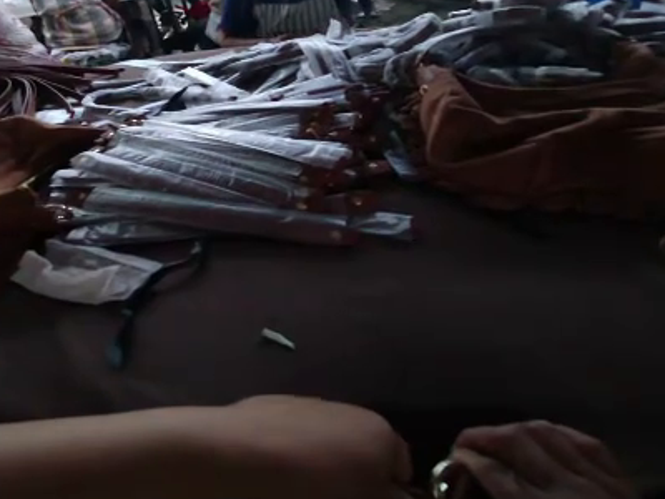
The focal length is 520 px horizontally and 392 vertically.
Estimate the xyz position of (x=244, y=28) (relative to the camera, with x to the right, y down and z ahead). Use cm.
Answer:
(-24.3, -85.7, 138.2)

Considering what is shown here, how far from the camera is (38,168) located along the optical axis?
2.303ft

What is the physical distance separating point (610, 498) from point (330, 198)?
33.6cm

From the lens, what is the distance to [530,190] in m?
0.57

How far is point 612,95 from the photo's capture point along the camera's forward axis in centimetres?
62.1

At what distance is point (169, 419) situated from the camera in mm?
263

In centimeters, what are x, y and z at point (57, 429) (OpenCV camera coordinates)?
(-11.8, 9.9, 23.6)

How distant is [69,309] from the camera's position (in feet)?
1.63

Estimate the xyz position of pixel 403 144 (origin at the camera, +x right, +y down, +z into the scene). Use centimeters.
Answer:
(8.9, -17.2, 65.9)

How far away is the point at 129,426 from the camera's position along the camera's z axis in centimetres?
24.9

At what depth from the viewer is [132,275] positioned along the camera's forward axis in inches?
20.34

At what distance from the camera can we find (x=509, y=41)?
2.366ft

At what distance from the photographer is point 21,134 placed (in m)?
0.69
